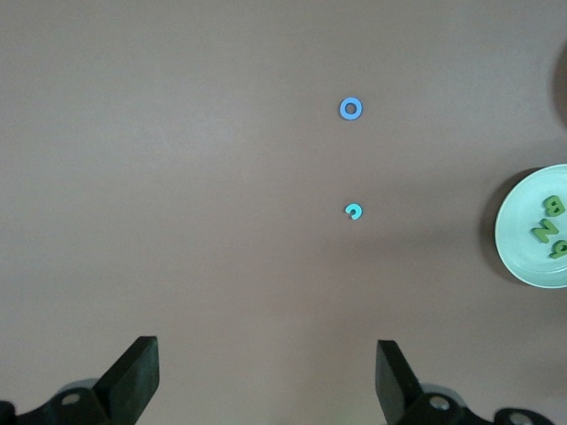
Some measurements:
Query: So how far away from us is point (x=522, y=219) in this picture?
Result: 22.9in
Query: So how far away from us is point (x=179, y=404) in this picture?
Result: 26.3in
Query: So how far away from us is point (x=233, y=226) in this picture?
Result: 24.0in
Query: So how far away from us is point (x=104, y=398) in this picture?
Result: 4.4in
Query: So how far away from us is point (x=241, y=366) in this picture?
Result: 25.6in
